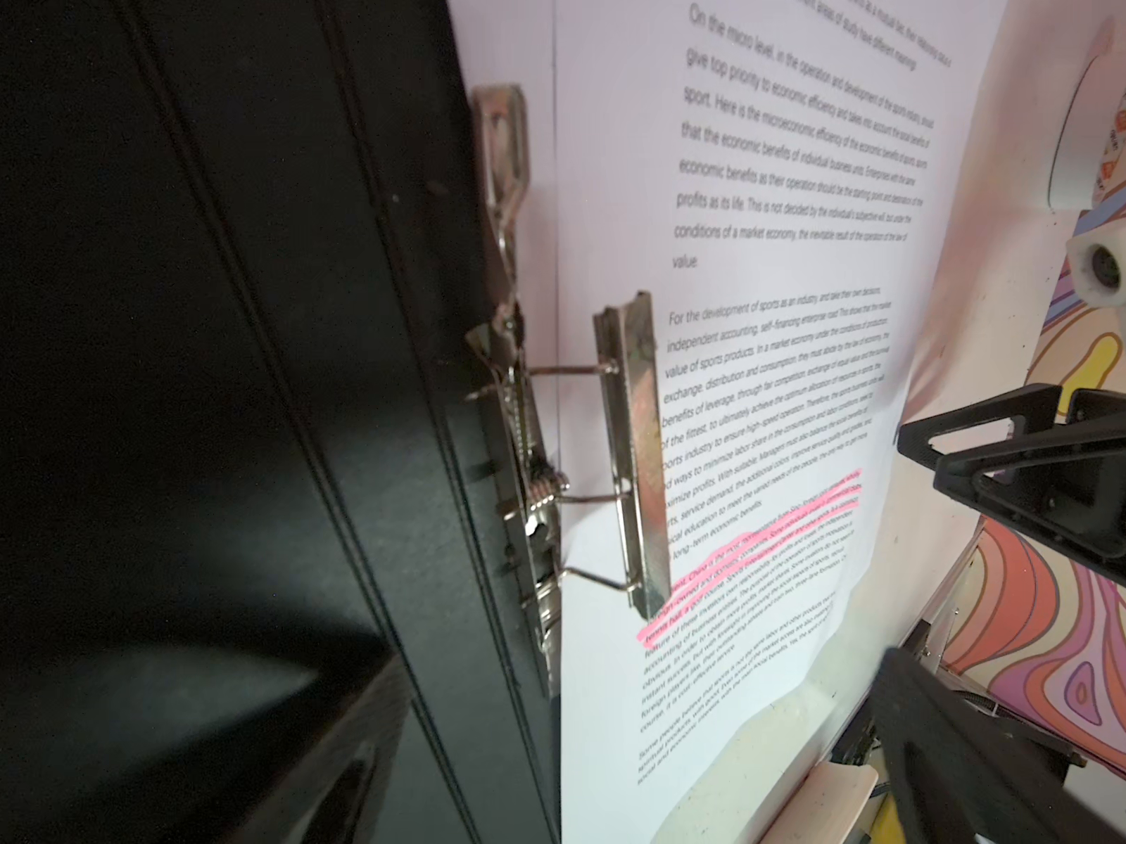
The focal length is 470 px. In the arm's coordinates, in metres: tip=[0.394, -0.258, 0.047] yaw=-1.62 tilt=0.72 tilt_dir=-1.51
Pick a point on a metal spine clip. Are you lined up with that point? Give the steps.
Metal spine clip: at (530, 484)
Where the gripper would land if lowered vertically: (541, 597)
Gap right in the picture ≈ -0.003 m
Gap up in the picture ≈ 0.033 m
Picture right, in the arm's axes = (cos(yaw), sin(yaw)) = (cos(-1.62), sin(-1.62)) = (-0.049, -0.999)
Picture up, in the arm's axes = (-sin(yaw), cos(yaw)) = (0.999, -0.049)
Move = gap right * picture right + gap up * picture up = -0.003 * (-0.049, -0.999) + 0.033 * (0.999, -0.049) = (0.033, 0.001) m
New position = tip + move = (0.394, -0.258) + (0.033, 0.001) = (0.427, -0.257) m
Length of the move = sqrt(0.033^2 + 0.001^2) = 0.033 m
Lined up (within 0.02 m)? 0.033 >= 0.02, so no
